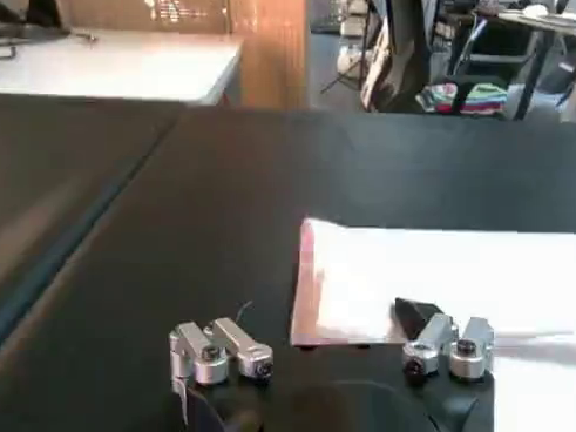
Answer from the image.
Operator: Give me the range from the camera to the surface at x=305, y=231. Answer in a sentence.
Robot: The distance between the lens and the surface at x=305, y=231 is 0.298 meters.
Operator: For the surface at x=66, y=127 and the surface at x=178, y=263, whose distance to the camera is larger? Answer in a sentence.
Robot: Of the surface at x=66, y=127 and the surface at x=178, y=263, the one farther from the camera is the surface at x=66, y=127.
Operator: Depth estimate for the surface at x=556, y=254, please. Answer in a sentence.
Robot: Measured from the camera, the surface at x=556, y=254 is 0.274 meters away.
